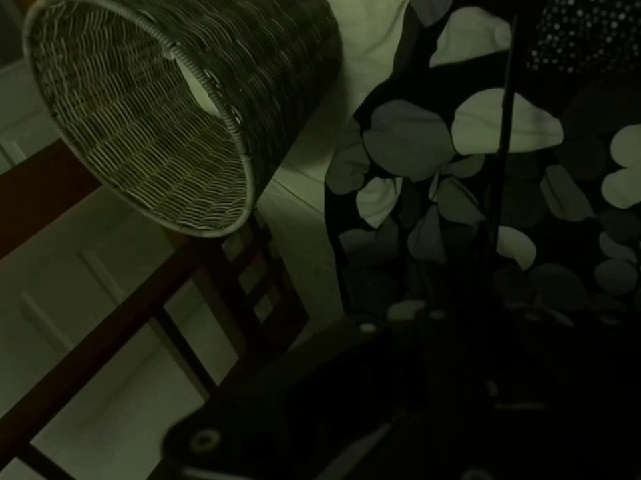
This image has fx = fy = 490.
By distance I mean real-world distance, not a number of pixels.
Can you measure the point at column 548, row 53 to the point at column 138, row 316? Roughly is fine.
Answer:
about 754 mm
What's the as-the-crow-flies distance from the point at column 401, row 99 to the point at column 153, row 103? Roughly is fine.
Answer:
about 324 mm
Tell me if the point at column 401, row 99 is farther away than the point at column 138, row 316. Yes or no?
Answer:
no
